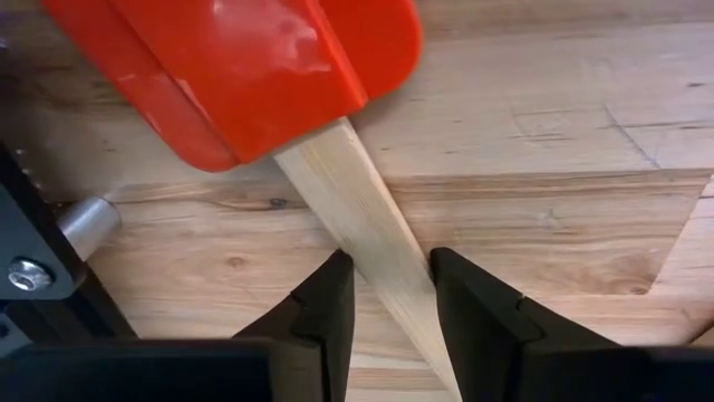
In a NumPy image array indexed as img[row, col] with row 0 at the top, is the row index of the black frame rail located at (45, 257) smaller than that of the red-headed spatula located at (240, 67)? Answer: No.
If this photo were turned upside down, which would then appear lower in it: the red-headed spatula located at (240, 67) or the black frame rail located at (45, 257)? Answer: The red-headed spatula.
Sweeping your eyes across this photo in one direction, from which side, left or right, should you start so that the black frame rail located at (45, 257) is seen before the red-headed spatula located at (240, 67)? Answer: Left.
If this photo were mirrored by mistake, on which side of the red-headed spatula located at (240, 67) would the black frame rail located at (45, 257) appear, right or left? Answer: Right.
